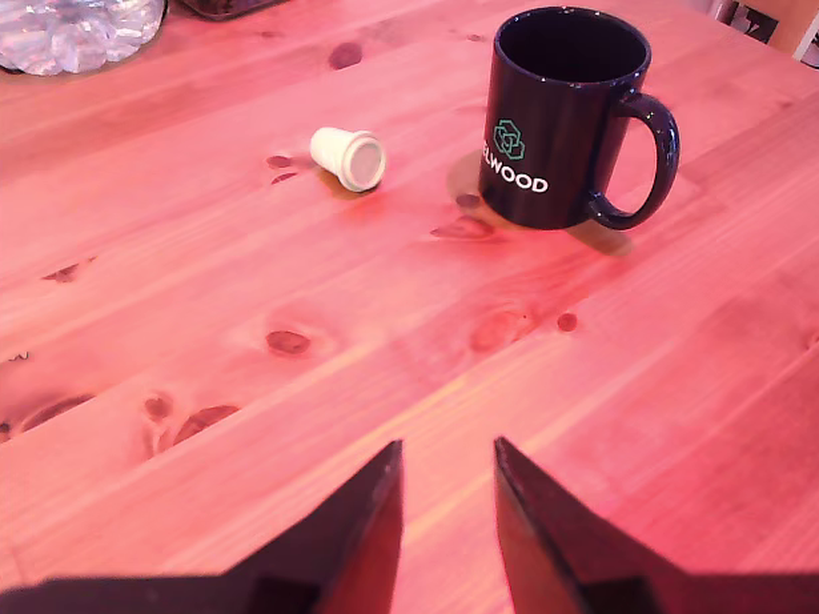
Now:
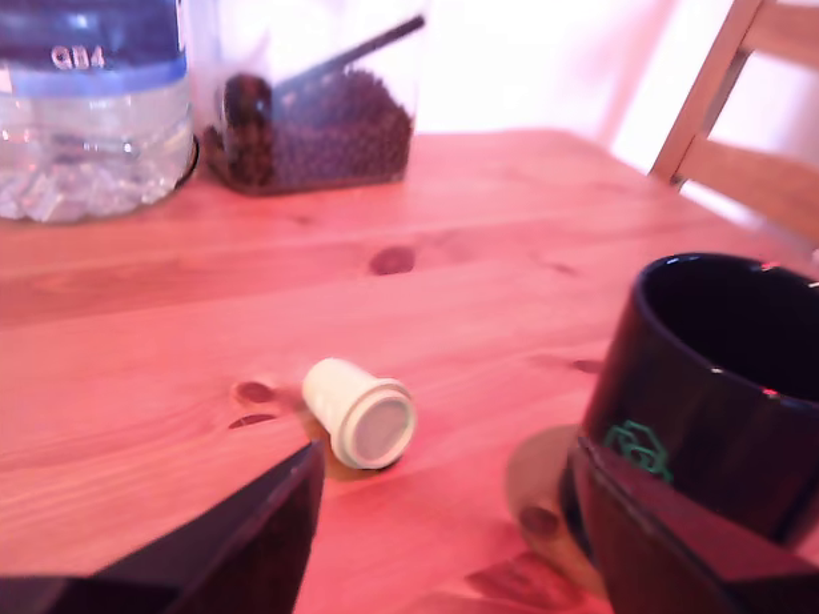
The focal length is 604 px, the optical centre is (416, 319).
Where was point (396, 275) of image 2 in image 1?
[350, 66]
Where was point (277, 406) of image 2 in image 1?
[296, 167]
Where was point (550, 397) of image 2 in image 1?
[471, 132]
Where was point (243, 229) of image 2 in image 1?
[225, 51]
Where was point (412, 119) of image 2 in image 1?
out of view
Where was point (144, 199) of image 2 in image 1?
[144, 40]
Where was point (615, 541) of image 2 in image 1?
on the gripper
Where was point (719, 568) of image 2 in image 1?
on the gripper
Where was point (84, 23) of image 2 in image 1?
out of view
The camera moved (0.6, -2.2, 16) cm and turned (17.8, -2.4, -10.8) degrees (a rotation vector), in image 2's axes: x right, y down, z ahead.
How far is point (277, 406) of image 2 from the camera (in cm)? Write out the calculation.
Same point in image 1: (296, 167)
Lens distortion: small
Without the rotation = (296, 167) rotated by (-17.8, 2.4, 10.8) degrees = (338, 341)
Shift in y = 341 - 406 = -65 px
Pixels from centre = 341 - 319 = 22 px
Depth = (focal length · move down - pixels from centre · move ahead) / shift = (604 · (-2.2) - 22 · 16) / (-65) = (-1328.8 - 352) / (-65) = -1680.8 / (-65) = 25.9 cm
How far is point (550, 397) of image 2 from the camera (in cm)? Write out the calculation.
Same point in image 1: (471, 132)
Lens distortion: small
Without the rotation = (471, 132) rotated by (-17.8, 2.4, 10.8) degrees = (509, 339)
Shift in y = 339 - 397 = -58 px
Pixels from centre = 339 - 319 = 20 px
Depth = (focal length · move down - pixels from centre · move ahead) / shift = (604 · (-2.2) - 20 · 16) / (-58) = (-1328.8 - 320) / (-58) = -1648.8 / (-58) = 28.4 cm
